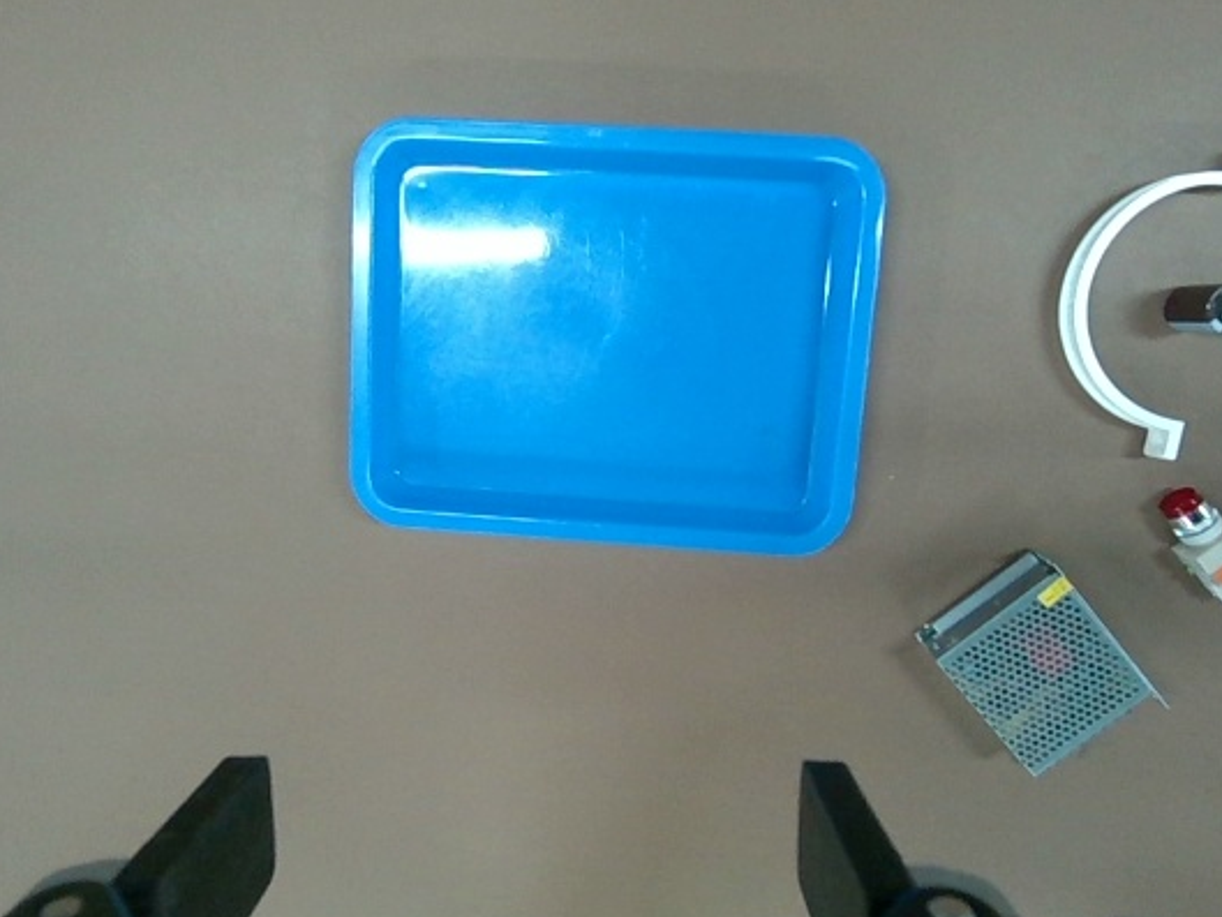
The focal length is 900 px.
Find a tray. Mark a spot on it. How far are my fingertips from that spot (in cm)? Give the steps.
Where the fingertips would meet: pixel (535, 810), depth ≈ 16.4 cm
Tray: pixel (613, 322), depth ≈ 60.1 cm
Ahead = object depth - fingertip depth = 60.1 - 16.4 = 43.7 cm
Right of the fingertips ≈ 2.5 cm
Down from the fingertips ≈ -16.2 cm
Total distance = √(ahead² + right² + down²) = √(43.7² + 2.5² + (-16.2)²) = 46.7 cm
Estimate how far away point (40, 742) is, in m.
0.683
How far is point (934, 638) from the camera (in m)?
0.607
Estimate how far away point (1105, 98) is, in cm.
55.8
